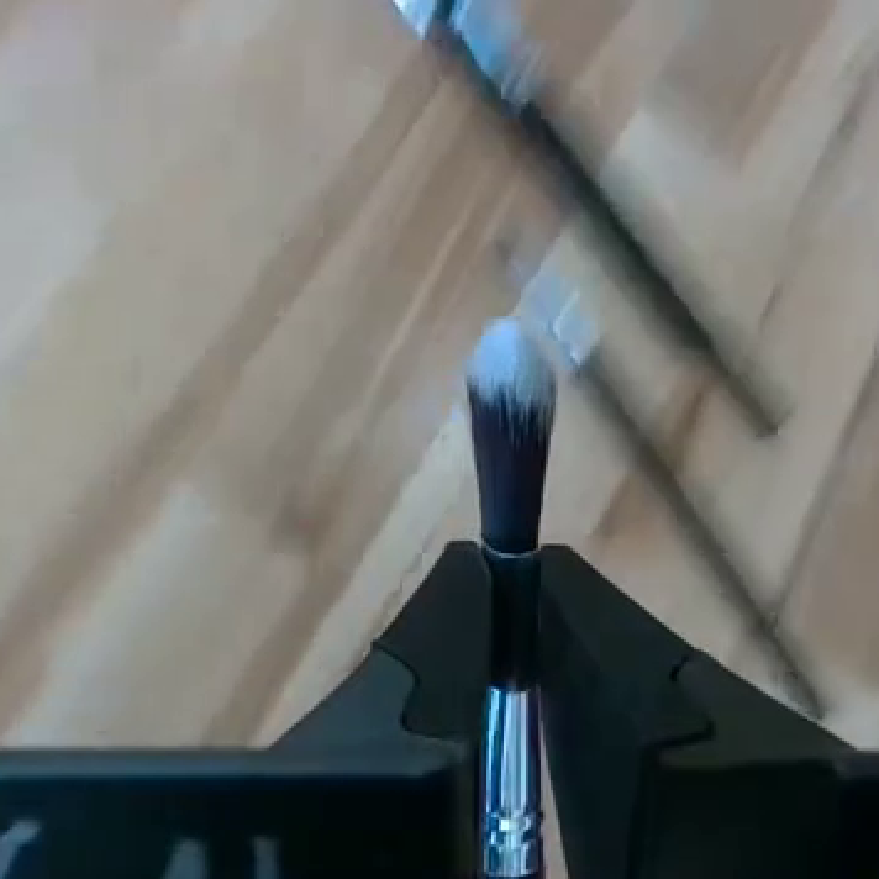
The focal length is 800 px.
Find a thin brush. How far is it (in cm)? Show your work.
Position in the image: (549, 297)
Endpoints: (522, 260), (824, 703)
Apparent span = sqrt((824 - 522)^2 + (703 - 260)^2) = 536 px
Real span: about 13.0 cm
Depth = focal length * real span / apparent span = 800 * 13.0 / 536 = 19.4 cm
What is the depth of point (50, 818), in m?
0.035
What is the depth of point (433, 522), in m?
0.181
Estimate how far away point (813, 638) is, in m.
0.195
